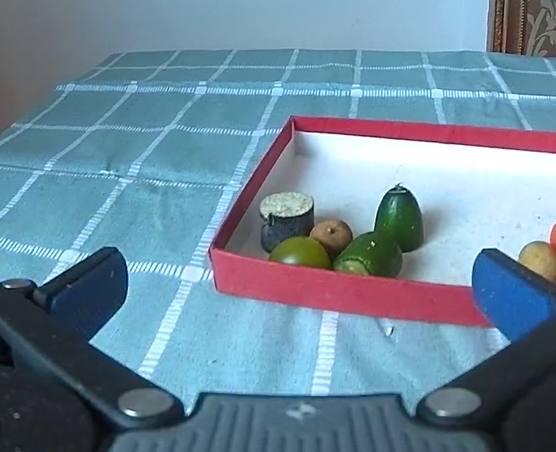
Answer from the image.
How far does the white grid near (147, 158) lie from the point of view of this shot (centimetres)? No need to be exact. Approximately 45 centimetres.
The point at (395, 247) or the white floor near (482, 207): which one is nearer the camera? The point at (395, 247) is nearer the lens.
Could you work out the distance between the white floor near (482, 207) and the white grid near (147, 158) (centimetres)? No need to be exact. Close to 28 centimetres.
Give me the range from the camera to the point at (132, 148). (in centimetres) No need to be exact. The point at (132, 148) sits about 47 centimetres away.
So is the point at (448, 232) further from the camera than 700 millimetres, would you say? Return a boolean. False
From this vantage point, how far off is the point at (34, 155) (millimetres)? The camera is 468 millimetres from the point at (34, 155).
